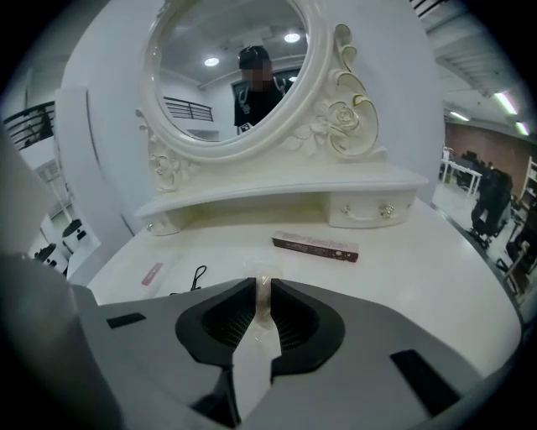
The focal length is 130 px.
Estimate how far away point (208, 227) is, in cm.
31.7
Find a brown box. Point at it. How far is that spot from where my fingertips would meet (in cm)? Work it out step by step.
Where the fingertips would meet: pixel (258, 276), depth ~ 10.7 cm
Brown box: pixel (315, 245), depth ~ 17.0 cm
Forward = object depth - fingertip depth = 17.0 - 10.7 = 6.3 cm
Right of the fingertips ~ 7.5 cm
Down from the fingertips ~ -1.2 cm
Total distance = sqrt(forward**2 + right**2 + down**2) = sqrt(6.3**2 + 7.5**2 + (-1.2)**2) = 9.9 cm
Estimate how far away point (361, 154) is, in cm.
22.3
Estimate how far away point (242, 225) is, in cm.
28.8
